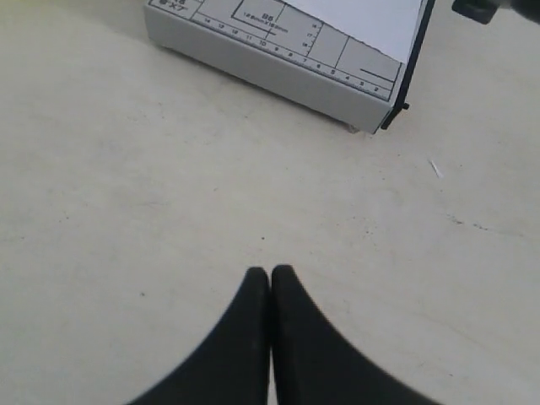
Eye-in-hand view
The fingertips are 11.9 centimeters off the work surface.
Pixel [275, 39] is 3.9 centimeters above the work surface.
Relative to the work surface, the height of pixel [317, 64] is 3.9 centimeters.
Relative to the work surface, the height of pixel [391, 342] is 0.0 centimeters.
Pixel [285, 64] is 3.7 centimeters above the work surface.
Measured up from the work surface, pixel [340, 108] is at 1.9 centimeters.
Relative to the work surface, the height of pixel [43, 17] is 0.0 centimeters.
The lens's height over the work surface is 24.0 centimeters.
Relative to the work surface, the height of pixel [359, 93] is 3.8 centimeters.
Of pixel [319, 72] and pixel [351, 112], pixel [319, 72] is higher.
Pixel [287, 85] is 2.0 centimeters above the work surface.
